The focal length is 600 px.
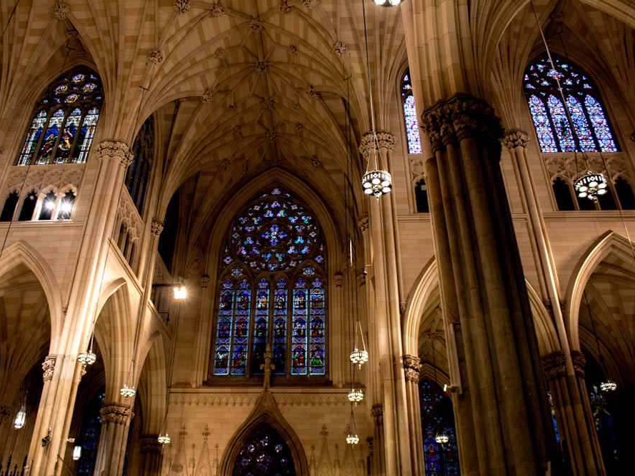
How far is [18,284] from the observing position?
58.3 ft

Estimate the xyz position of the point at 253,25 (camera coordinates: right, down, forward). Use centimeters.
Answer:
(-226, -755, 2118)

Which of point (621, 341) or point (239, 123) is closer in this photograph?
point (621, 341)

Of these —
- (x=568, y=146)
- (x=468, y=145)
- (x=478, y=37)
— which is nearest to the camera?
(x=468, y=145)

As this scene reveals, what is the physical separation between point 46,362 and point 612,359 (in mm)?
17006

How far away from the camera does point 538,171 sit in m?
17.9

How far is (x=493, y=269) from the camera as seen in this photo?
8.36 m

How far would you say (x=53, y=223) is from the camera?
17.1 m

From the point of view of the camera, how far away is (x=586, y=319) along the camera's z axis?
19.6 metres

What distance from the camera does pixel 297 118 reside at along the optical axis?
25.2 metres

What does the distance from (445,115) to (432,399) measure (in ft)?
52.9

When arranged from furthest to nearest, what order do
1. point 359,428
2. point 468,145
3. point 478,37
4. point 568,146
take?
point 359,428 > point 568,146 > point 478,37 > point 468,145

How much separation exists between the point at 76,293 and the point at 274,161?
1424 cm

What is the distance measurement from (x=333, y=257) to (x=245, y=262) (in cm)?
404

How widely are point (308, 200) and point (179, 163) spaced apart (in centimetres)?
696

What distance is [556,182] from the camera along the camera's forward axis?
17.9m

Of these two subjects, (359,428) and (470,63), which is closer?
(470,63)

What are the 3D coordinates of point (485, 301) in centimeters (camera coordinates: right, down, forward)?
(229, 87, 826)

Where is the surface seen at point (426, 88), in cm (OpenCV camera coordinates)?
(195, -269, 1080)

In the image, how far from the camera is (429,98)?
10625mm

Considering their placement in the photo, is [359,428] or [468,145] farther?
[359,428]

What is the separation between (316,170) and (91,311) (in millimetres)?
13739

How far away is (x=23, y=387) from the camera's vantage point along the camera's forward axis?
22.6m
